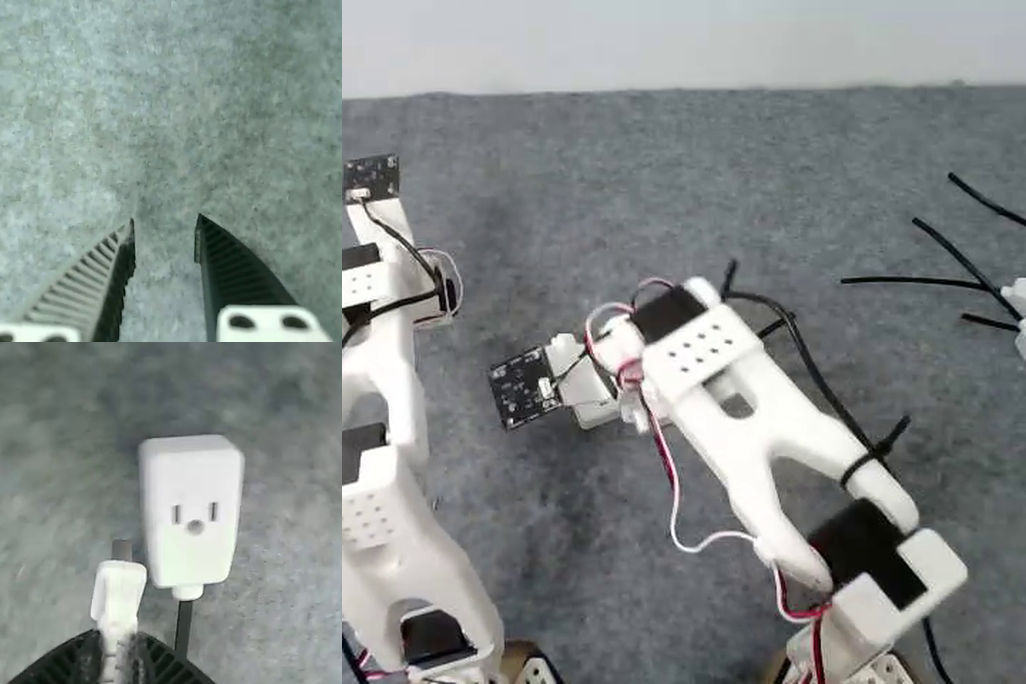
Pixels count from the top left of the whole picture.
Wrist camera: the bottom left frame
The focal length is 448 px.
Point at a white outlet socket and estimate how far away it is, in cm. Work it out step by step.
Location: (190, 513)
Opposite edges: (190, 436), (195, 587)
Apparent size = sqrt((195 - 190)**2 + (587 - 436)**2) = 151 px
Real size ~ 5.2 cm
Distance from the camera = focal length * real size / apparent size = 448 * 5.2 / 151 = 15.4 cm
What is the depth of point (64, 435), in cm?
15.1
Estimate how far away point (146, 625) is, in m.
0.191
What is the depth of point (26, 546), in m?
0.165
